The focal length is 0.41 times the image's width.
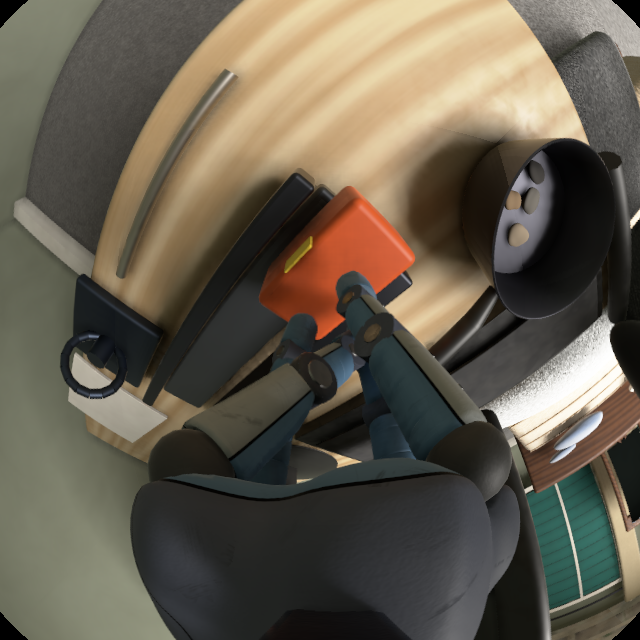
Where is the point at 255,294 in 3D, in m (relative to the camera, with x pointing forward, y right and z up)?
(0.263, -0.067, 0.026)

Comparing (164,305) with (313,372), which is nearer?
(313,372)

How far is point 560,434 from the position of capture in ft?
4.565

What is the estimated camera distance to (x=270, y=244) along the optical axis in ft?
0.755

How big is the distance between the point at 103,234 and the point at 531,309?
20.05 inches

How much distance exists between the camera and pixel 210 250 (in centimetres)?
25.6

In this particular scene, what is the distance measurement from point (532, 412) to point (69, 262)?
2001 millimetres

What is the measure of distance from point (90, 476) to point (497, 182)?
1280 mm

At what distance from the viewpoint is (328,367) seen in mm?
90

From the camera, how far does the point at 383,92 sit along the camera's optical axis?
16.0cm

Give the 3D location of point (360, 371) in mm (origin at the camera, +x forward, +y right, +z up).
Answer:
(134, 21, -27)

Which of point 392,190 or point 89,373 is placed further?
point 89,373

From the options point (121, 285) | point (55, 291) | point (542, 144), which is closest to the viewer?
point (542, 144)

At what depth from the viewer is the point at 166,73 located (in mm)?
530

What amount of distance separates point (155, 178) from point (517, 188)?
0.369 metres

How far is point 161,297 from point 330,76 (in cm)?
31.0

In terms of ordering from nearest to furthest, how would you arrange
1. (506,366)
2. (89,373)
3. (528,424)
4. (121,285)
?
1. (121,285)
2. (506,366)
3. (89,373)
4. (528,424)

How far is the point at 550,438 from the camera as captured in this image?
4.395 feet

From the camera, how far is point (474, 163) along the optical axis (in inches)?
7.65

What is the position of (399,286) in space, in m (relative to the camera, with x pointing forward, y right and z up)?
(0.212, 0.067, 0.028)

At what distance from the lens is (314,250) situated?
155mm

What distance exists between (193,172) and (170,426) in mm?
558

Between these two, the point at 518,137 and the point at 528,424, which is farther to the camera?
the point at 528,424
